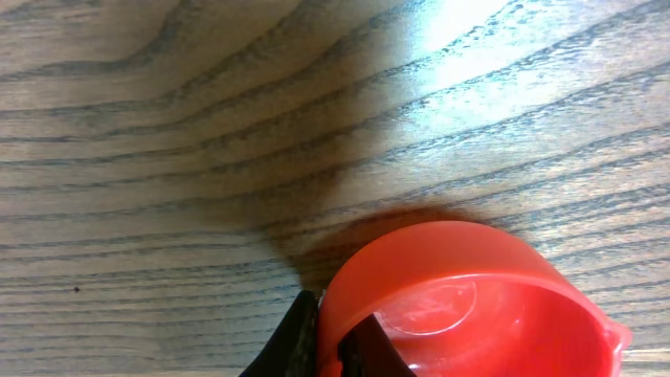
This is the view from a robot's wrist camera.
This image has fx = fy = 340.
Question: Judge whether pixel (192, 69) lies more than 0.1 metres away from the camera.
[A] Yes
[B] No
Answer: [B]

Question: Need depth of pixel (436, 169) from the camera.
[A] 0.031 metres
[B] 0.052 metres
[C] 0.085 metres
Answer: [C]

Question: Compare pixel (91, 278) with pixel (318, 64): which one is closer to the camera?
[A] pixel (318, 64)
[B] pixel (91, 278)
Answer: [A]

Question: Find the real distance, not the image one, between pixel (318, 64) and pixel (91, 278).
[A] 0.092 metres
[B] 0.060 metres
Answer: [A]

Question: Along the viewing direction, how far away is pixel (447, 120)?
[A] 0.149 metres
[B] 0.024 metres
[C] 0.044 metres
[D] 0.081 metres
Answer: [D]

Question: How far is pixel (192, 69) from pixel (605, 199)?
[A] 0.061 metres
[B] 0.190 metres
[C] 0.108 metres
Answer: [C]

